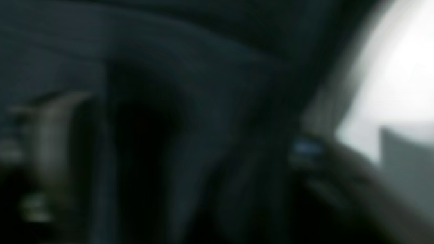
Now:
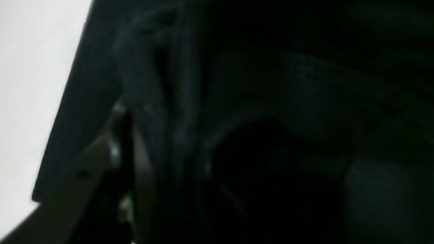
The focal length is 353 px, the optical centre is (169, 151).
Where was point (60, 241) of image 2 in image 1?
on the gripper
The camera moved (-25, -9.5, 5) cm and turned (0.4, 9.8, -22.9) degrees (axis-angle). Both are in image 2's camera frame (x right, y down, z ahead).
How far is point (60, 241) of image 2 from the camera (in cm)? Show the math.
In image 1: it moves with the camera, so can't triangulate
Estimated depth ≈ 6.4 cm
